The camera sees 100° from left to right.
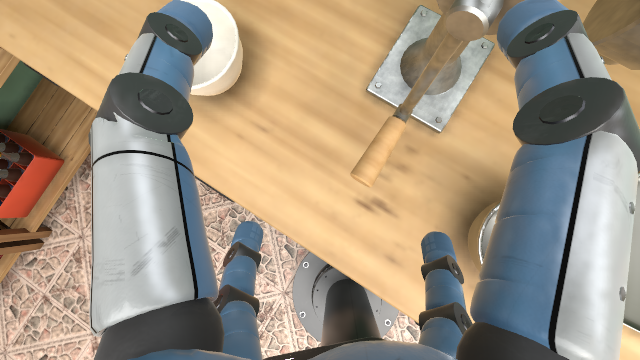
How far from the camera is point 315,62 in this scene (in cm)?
42.8

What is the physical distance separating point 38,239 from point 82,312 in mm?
428

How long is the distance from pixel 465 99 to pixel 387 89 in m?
0.119

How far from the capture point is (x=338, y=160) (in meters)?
0.411

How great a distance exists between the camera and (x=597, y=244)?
1.58 inches

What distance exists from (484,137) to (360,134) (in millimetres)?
182

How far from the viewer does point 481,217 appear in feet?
1.109

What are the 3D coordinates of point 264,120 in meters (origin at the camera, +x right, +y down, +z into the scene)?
(-0.087, -0.093, 0.425)

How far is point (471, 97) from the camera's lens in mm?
408

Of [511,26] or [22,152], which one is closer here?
[511,26]

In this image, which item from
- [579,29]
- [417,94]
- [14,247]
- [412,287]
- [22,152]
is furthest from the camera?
[14,247]

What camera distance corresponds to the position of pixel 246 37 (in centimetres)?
44.0

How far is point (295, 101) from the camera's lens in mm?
424

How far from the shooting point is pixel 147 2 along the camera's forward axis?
45.7 cm

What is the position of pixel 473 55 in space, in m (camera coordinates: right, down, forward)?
(0.228, -0.185, 0.401)

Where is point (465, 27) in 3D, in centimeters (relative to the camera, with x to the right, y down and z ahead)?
(9.3, -9.7, 17.2)

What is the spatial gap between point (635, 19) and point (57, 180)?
1.809 metres

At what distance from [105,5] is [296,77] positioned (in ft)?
1.171

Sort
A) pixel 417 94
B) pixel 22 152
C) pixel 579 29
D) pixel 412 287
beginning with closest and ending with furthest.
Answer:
pixel 579 29, pixel 417 94, pixel 412 287, pixel 22 152

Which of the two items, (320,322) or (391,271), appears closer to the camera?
(391,271)

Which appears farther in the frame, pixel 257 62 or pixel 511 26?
pixel 257 62

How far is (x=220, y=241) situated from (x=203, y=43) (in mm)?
1324

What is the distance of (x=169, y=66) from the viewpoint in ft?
0.236
